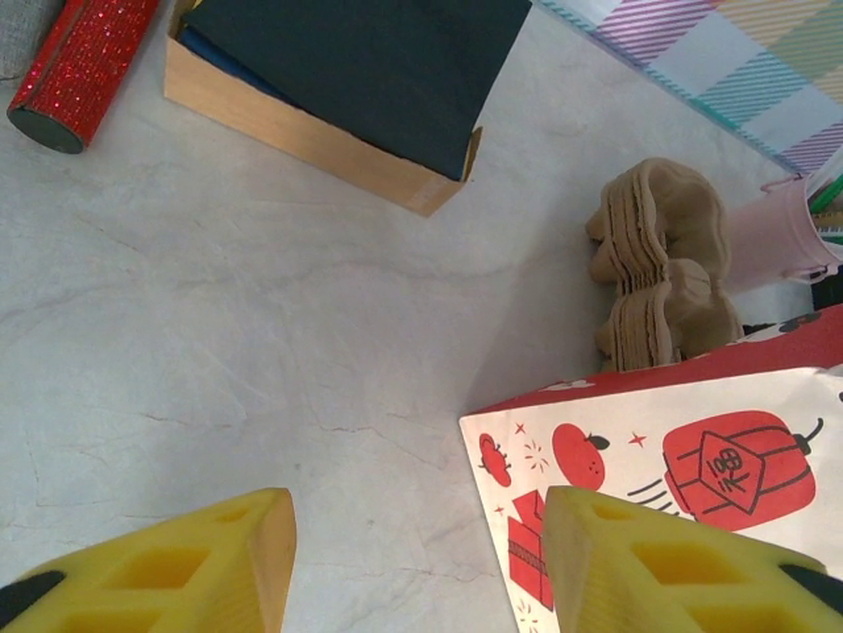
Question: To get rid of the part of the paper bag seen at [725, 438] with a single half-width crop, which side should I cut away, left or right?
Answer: right

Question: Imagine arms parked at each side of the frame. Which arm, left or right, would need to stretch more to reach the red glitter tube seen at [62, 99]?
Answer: right

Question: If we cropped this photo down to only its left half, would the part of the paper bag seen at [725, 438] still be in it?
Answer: no

